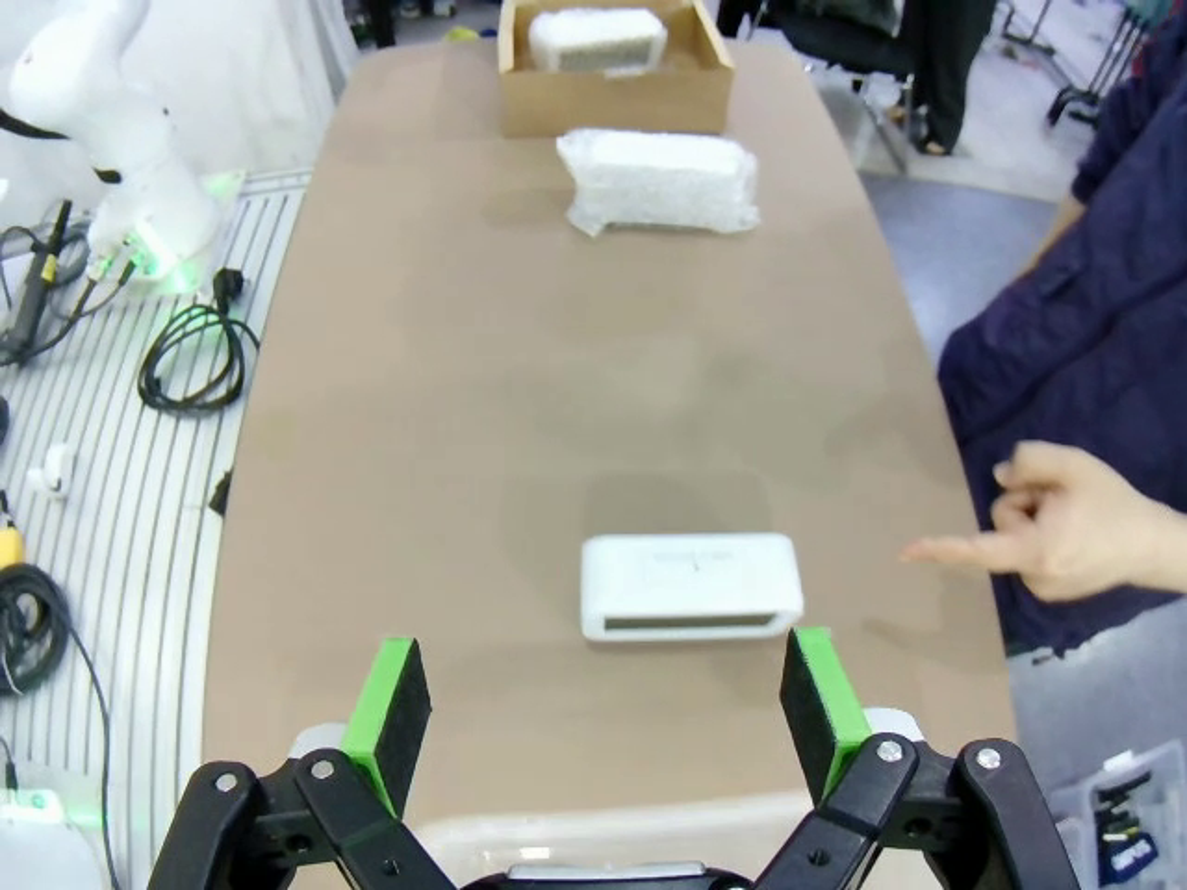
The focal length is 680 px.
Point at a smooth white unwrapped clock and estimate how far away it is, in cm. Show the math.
Position in the image: (690, 584)
Opposite edges: (580, 589), (799, 586)
Span in pixels = √((799 − 580)² + (589 − 586)²) = 219 px
Actual span ≈ 13.2 cm
Depth = focal length × actual span / span in pixels = 680 × 13.2 / 219 = 41.0 cm
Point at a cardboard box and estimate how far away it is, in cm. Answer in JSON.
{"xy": [612, 102], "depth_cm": 64.1}
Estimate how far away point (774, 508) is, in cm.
48.8
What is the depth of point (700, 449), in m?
0.510
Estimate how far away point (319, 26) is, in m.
1.643
